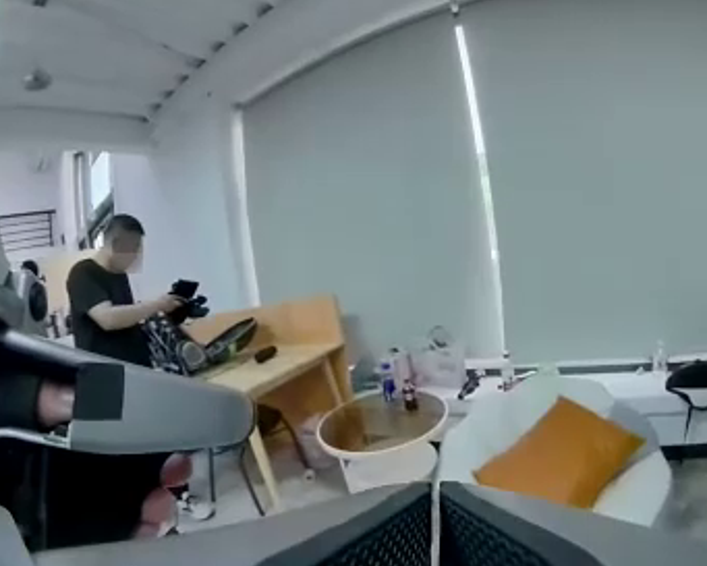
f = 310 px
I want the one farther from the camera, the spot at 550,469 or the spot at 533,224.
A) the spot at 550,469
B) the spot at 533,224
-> B) the spot at 533,224
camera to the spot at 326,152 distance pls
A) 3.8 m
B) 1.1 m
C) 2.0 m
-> C) 2.0 m
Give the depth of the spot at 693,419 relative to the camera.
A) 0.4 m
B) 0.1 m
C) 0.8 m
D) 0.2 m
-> C) 0.8 m
